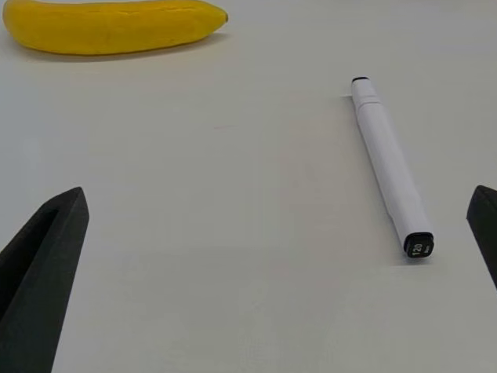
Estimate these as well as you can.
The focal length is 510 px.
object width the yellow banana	3.9 cm
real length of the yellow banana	17.0 cm
